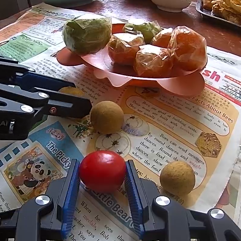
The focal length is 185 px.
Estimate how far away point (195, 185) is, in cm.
11.6
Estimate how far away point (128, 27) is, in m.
0.209
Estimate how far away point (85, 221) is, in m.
0.109
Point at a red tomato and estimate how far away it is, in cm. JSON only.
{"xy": [103, 170], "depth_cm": 10.6}
